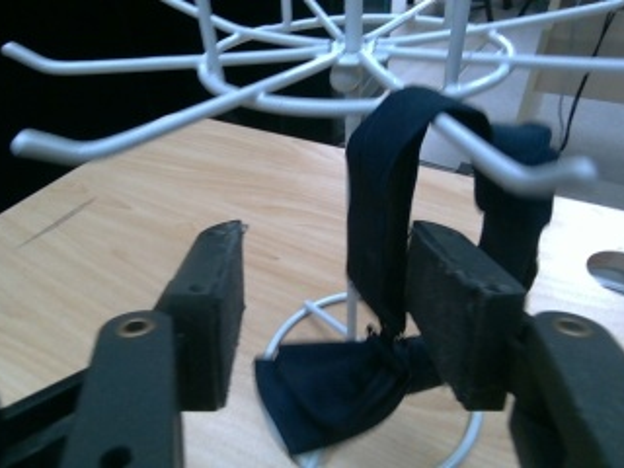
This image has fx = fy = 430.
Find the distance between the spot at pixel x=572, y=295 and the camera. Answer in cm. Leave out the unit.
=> 31.4
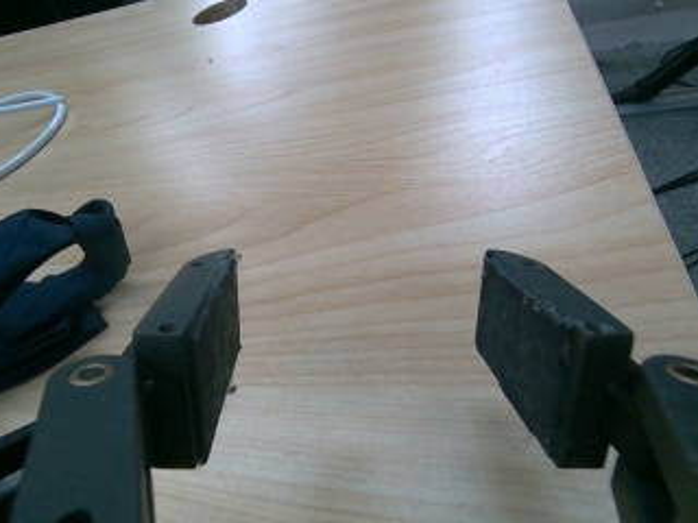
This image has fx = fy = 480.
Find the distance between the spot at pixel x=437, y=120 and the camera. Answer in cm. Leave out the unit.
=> 21.7
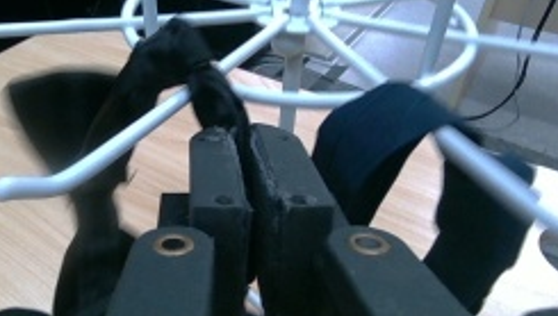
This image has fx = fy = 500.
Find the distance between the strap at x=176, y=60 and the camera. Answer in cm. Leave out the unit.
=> 11.7
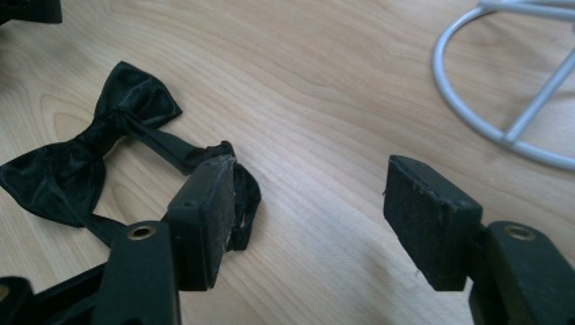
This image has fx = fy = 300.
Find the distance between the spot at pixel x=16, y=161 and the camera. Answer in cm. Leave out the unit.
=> 14.9
